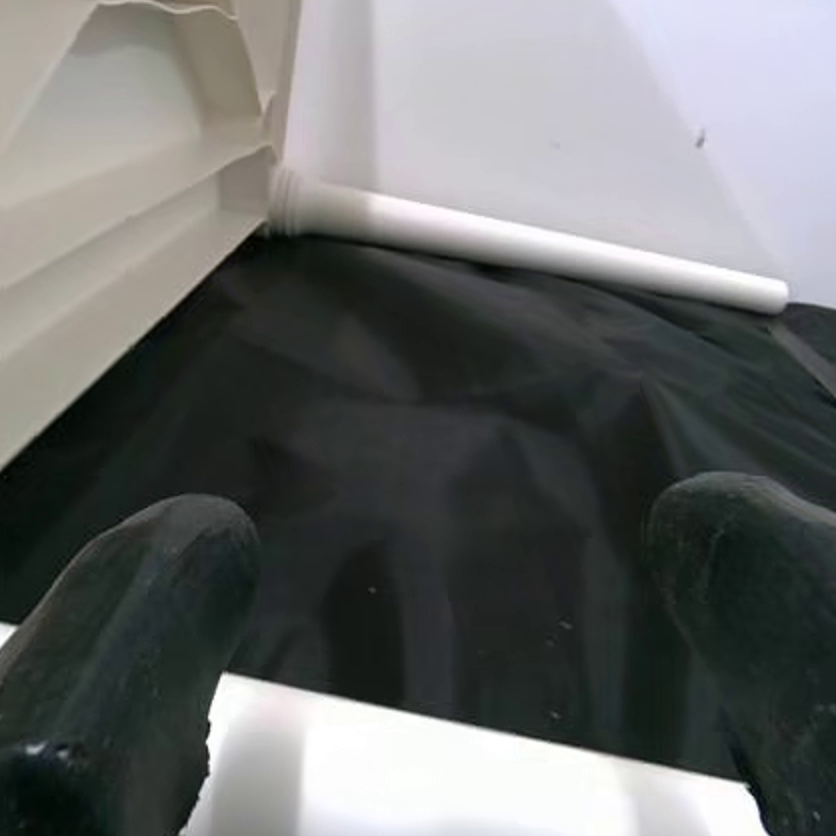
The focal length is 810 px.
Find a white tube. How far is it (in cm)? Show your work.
Location: (305, 205)
Endpoints: (273, 199), (776, 311)
Size in the image = sqrt((776 - 273)**2 + (311 - 199)**2) = 515 px
Physical size ~ 38.3 cm
Distance from the camera = focal length * physical size / size in the image = 810 * 38.3 / 515 = 60.2 cm
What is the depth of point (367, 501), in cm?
25.2
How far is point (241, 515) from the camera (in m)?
0.095
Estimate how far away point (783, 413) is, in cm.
40.4
